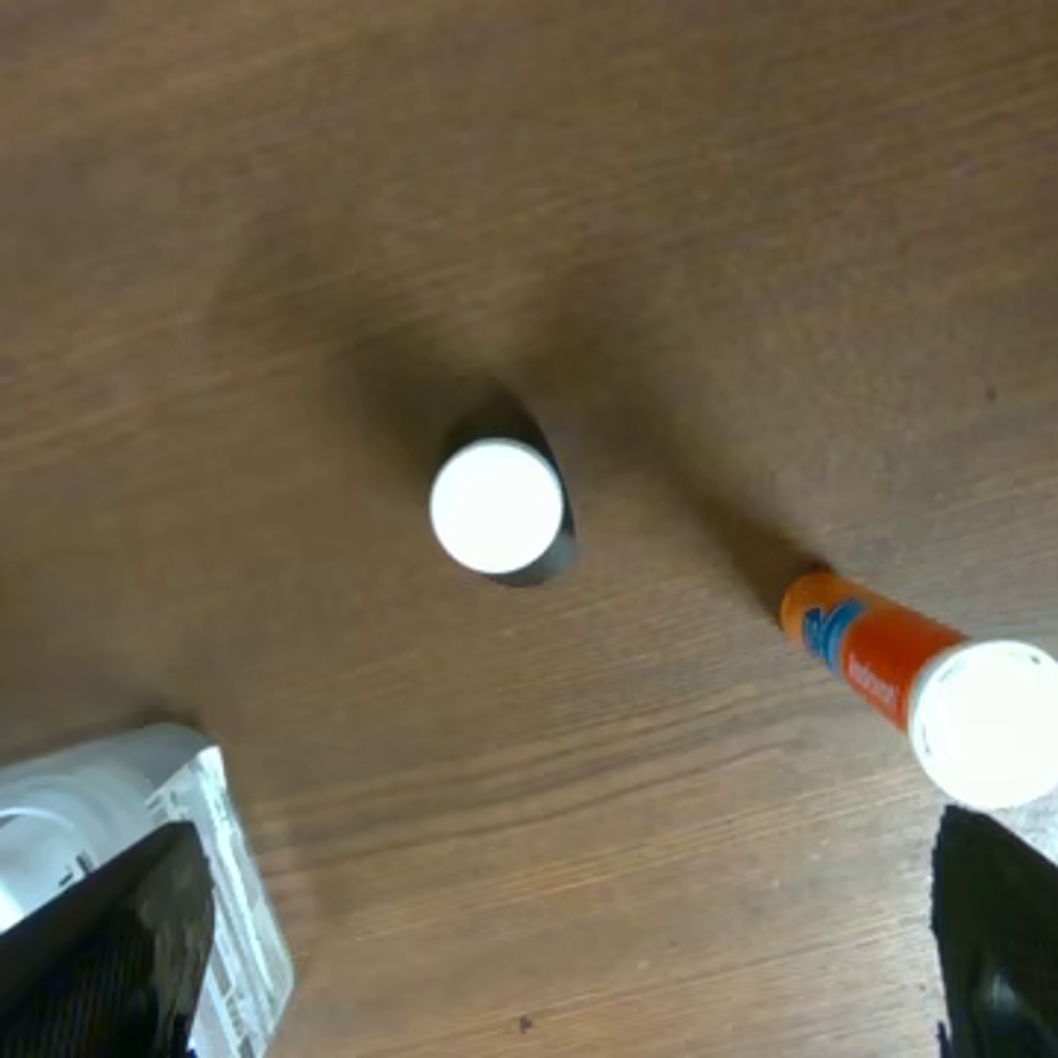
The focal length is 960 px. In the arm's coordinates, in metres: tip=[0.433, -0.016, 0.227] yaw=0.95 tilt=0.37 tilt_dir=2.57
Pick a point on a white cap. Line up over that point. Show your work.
White cap: pixel (997, 709)
Spot straight below the gripper: (550, 583)
Offset right in the image ≈ 0.092 m
Offset up in the image ≈ -0.009 m
Image right, in the arm's axes = (cos(yaw), sin(yaw)) = (cos(0.95), sin(0.95)) = (0.582, 0.813)
Image up, in the arm's axes = (-sin(yaw), cos(yaw)) = (-0.813, 0.582)
Move = offset right × image right + offset up × image up = 0.092 × (0.582, 0.813) + (-0.009) × (-0.813, 0.582) = (0.061, 0.070) m
Goal = tip + move = (0.433, -0.016) + (0.061, 0.070) = (0.494, 0.054) m
Distance to move = √(0.061² + 0.070²) = 0.093 m
Lined up to begin with (within 0.02 m)? 0.093 ≥ 0.02, so no
